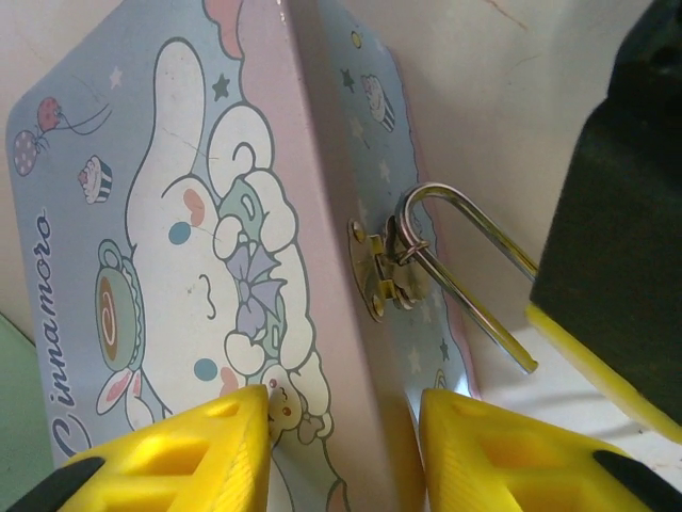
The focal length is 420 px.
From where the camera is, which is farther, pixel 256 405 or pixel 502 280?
pixel 502 280

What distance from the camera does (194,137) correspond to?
3.86 inches

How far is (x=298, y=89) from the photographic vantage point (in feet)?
0.273

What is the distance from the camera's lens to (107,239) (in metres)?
0.118

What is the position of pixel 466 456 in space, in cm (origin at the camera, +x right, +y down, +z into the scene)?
(1.9, 3.1, 6.4)

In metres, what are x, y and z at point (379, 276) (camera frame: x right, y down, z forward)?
(0.008, 0.005, 0.091)

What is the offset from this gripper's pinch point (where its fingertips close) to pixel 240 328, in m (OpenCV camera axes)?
(-0.024, -0.019, 0.000)

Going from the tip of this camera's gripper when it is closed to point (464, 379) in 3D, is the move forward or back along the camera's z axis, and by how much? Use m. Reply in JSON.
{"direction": "forward", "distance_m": 0.035}

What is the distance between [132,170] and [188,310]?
41 mm

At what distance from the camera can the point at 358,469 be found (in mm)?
80

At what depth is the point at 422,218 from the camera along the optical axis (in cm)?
13.4

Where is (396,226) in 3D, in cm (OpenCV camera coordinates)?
(1.3, -0.7, 10.2)

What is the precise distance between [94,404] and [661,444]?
6.45 inches

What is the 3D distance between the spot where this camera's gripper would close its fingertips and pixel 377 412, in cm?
1.7

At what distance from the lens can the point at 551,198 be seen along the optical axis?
0.127m

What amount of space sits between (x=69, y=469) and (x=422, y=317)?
0.257 feet

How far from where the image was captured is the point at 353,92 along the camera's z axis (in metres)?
0.104

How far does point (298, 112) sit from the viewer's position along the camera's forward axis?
83 mm

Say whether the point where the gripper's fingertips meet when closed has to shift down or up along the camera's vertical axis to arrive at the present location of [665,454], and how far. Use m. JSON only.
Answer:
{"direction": "down", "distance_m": 0.020}

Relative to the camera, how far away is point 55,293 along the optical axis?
5.26 inches

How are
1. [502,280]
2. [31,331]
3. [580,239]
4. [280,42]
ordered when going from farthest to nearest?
[31,331], [502,280], [280,42], [580,239]

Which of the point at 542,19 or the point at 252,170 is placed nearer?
the point at 252,170

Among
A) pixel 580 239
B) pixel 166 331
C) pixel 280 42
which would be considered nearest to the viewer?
pixel 580 239

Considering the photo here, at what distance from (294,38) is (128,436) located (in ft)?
0.264

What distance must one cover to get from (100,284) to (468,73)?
5.21 inches

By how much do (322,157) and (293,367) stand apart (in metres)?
0.043
